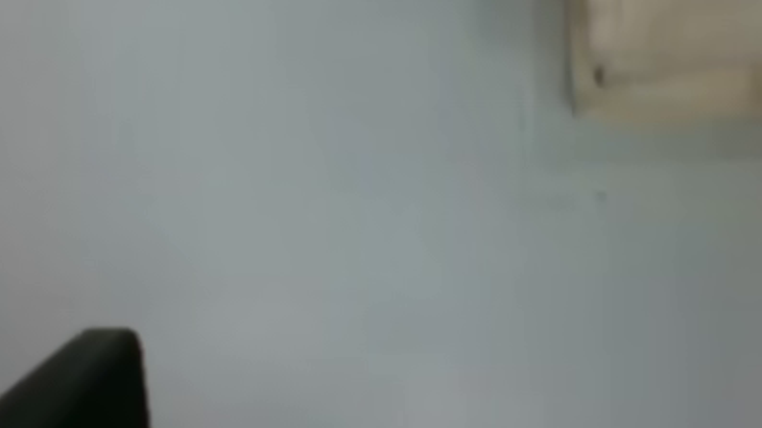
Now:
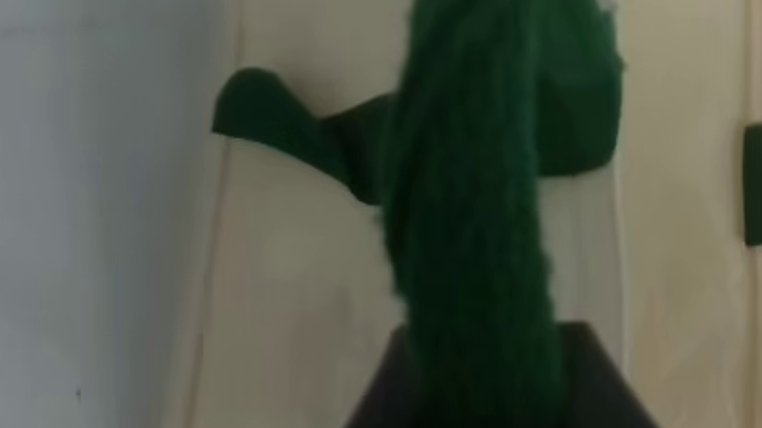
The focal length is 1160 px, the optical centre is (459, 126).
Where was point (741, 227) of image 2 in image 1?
out of view
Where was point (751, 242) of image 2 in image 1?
out of view
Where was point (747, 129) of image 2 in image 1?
out of view
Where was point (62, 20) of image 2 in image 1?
out of view
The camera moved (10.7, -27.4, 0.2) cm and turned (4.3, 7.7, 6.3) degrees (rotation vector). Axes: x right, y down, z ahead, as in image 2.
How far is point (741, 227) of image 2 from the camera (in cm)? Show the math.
Match in image 1: out of view, so can't triangulate
Depth ~ 46.6 cm
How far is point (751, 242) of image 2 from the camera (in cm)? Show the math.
Match in image 1: out of view, so can't triangulate
Depth ~ 46.6 cm
